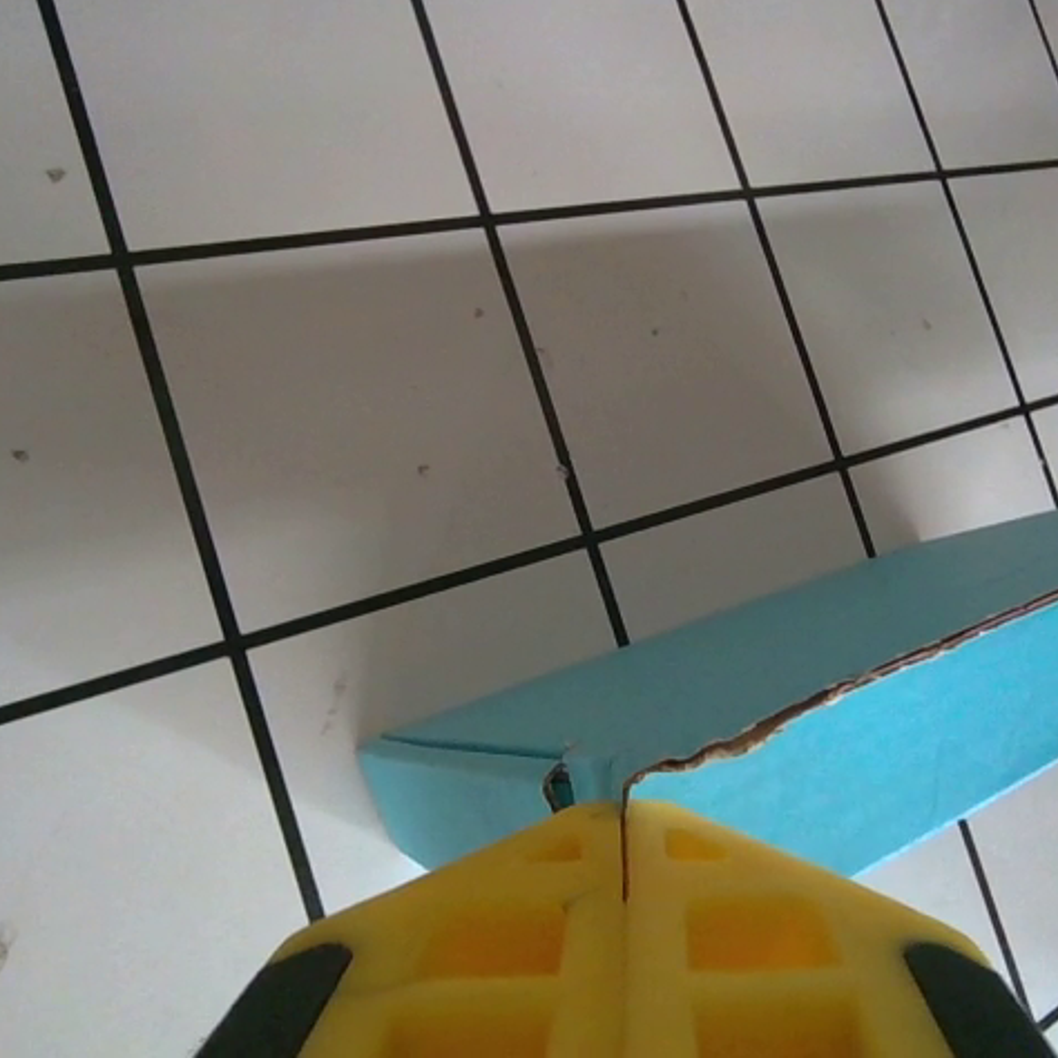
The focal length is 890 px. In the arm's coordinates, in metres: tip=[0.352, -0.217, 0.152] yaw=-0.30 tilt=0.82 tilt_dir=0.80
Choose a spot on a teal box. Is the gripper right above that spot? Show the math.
Teal box: at (835, 717)
Where the gripper would land: (399, 800)
Offset right in the image ≈ 0.035 m
Offset up in the image ≈ 0.015 m
Image right, in the arm's axes = (cos(yaw), sin(yaw)) = (cos(-0.30), sin(-0.30)) = (0.955, -0.296)
Image up, in the arm's axes = (-sin(yaw), cos(yaw)) = (0.296, 0.955)
Move = offset right × image right + offset up × image up = 0.035 × (0.955, -0.296) + 0.015 × (0.296, 0.955) = (0.038, 0.004) m
Goal = tip + move = (0.352, -0.217) + (0.038, 0.004) = (0.390, -0.213) m
Length of the move = √(0.038² + 0.004²) = 0.038 m
Lined up (within 0.02 m)? 0.038 ≥ 0.02, so no
